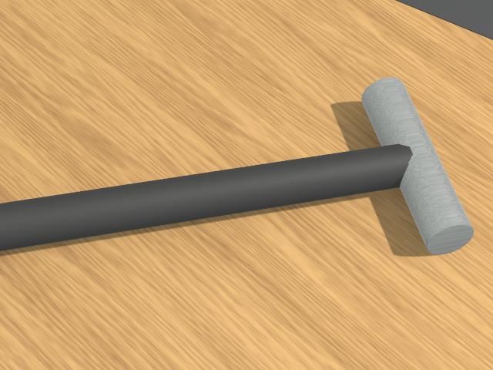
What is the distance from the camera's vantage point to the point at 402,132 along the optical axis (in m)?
0.666

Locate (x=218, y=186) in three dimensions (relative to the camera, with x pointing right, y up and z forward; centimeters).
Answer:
(-1.5, -0.1, 62.9)

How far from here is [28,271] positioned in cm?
61.2

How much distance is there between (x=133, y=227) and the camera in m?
0.623

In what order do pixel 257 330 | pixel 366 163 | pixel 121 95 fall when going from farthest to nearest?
pixel 121 95, pixel 366 163, pixel 257 330

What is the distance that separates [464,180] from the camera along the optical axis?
26.83 inches

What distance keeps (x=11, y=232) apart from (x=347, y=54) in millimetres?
252

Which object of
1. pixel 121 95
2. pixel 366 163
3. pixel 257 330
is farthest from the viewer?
pixel 121 95

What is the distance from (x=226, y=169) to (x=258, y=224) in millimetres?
36

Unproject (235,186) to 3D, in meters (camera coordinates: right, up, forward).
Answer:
(-0.006, -0.001, 0.630)

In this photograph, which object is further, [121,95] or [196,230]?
[121,95]

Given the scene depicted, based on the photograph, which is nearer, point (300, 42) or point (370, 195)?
point (370, 195)

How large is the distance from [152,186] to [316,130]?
0.395ft

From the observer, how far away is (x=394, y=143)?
666 millimetres

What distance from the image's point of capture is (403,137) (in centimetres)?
66.4

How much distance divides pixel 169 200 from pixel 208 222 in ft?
0.107

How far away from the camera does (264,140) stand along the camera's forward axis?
0.685m

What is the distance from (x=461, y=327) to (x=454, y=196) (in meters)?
0.073

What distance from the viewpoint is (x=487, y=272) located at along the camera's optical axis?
0.642m

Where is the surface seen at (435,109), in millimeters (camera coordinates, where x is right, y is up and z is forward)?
(115, 46, 715)

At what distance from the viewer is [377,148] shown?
25.92 inches

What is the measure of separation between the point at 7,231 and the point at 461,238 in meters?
0.242
